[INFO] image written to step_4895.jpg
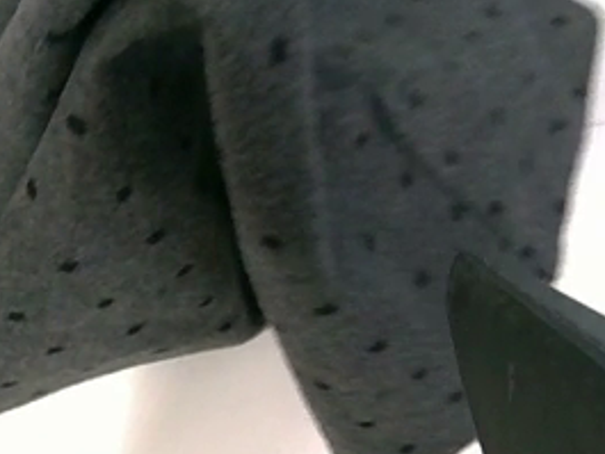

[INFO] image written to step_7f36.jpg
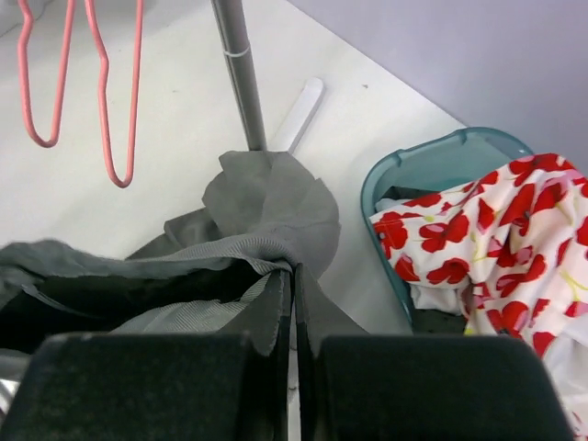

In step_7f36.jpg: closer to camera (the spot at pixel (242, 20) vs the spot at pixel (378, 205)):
the spot at pixel (242, 20)
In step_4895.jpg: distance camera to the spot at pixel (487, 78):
250 mm
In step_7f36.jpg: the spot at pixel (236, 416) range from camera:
34 mm
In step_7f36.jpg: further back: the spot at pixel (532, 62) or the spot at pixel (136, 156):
the spot at pixel (136, 156)
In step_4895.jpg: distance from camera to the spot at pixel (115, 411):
348 mm
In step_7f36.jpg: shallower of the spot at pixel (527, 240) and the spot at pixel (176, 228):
the spot at pixel (527, 240)
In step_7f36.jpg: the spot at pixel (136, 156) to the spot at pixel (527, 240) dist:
520 mm
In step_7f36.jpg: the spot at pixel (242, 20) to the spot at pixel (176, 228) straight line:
299 mm
